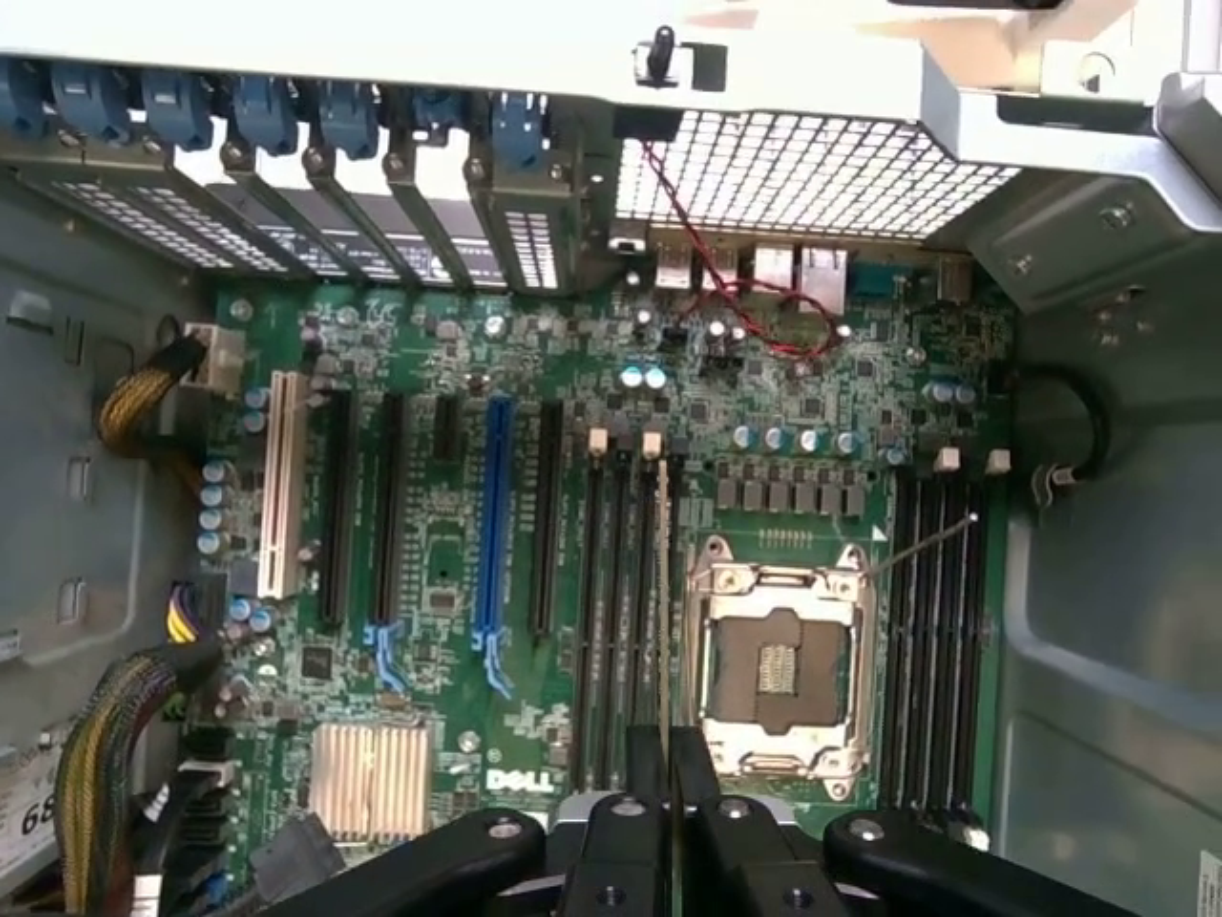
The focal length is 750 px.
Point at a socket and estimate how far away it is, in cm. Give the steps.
Location: (779, 663)
Edges: (689, 665), (873, 670)
Size in pixels = √((873 - 689)² + (670 - 665)²) = 184 px
Actual size ≈ 7.4 cm
Distance = focal length · actual size / size in pixels = 750 · 7.4 / 184 = 30.2 cm
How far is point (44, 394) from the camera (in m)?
0.217
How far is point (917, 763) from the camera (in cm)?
30.1
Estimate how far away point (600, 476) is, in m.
0.298
